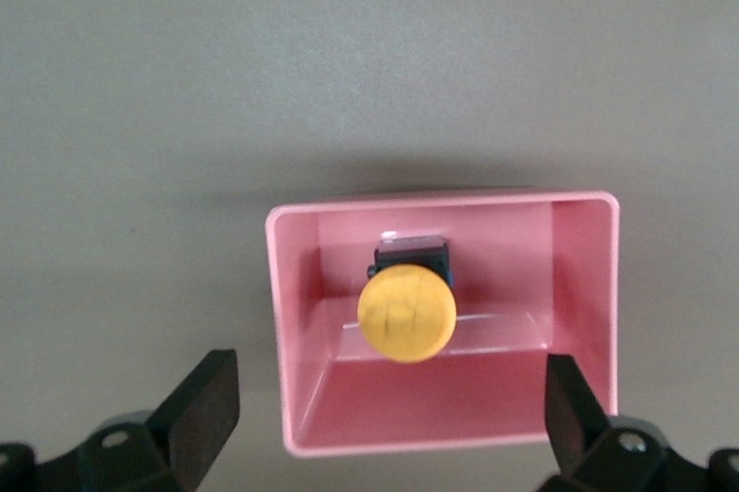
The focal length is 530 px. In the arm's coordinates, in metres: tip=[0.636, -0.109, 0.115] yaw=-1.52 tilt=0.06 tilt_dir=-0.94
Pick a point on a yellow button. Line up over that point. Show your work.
Yellow button: pixel (408, 312)
Where the gripper would land: (397, 322)
Offset right in the picture ≈ 0.004 m
Offset up in the picture ≈ 0.004 m
Picture right, in the arm's axes = (cos(yaw), sin(yaw)) = (cos(-1.52), sin(-1.52)) = (0.051, -0.999)
Picture up, in the arm's axes = (-sin(yaw), cos(yaw)) = (0.999, 0.051)
Move = offset right × picture right + offset up × picture up = 0.004 × (0.051, -0.999) + 0.004 × (0.999, 0.051) = (0.004, -0.004) m
Goal = tip + move = (0.636, -0.109) + (0.004, -0.004) = (0.640, -0.113) m
Distance to move = √(0.004² + (-0.004)²) = 0.006 m
Lined up before moving (within 0.02 m)? 0.006 < 0.02, so yes
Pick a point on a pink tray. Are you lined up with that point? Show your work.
Pink tray: pixel (533, 254)
Where the gripper would land: (397, 322)
Offset right in the picture ≈ 0.075 m
Offset up in the picture ≈ 0.005 m
Picture right, in the arm's axes = (cos(yaw), sin(yaw)) = (cos(-1.52), sin(-1.52)) = (0.051, -0.999)
Picture up, in the arm's axes = (-sin(yaw), cos(yaw)) = (0.999, 0.051)
Move = offset right × picture right + offset up × picture up = 0.075 × (0.051, -0.999) + 0.005 × (0.999, 0.051) = (0.009, -0.075) m
Goal = tip + move = (0.636, -0.109) + (0.009, -0.075) = (0.645, -0.184) m
Distance to move = √(0.009² + (-0.075)²) = 0.076 m
Lined up (within 0.02 m)? 0.076 ≥ 0.02, so no
